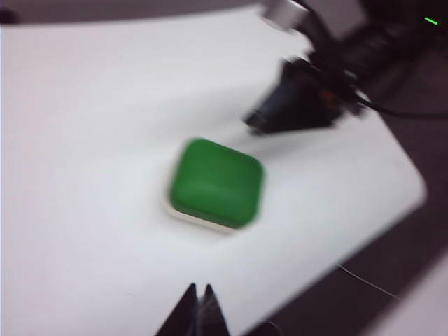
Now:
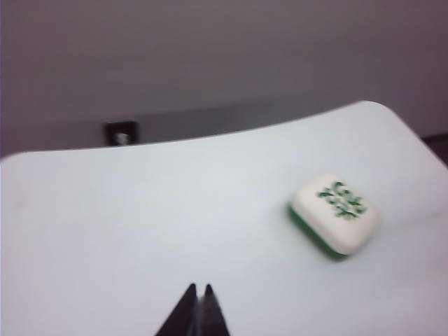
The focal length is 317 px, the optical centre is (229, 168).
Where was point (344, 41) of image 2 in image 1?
out of view
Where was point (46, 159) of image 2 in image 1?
out of view
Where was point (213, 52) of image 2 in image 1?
out of view
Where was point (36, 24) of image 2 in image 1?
out of view
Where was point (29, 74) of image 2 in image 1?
out of view
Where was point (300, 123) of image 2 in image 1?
[209, 18]
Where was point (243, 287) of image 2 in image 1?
[144, 189]
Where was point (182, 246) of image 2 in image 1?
[69, 150]
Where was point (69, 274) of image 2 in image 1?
out of view
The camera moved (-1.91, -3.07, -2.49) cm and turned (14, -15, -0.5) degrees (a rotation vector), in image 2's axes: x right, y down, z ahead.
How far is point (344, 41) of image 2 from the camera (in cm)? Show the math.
In image 1: out of view, so can't triangulate
Estimated depth ≈ 87.1 cm
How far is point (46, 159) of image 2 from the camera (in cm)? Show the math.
In image 1: out of view, so can't triangulate
Estimated depth ≈ 44.9 cm
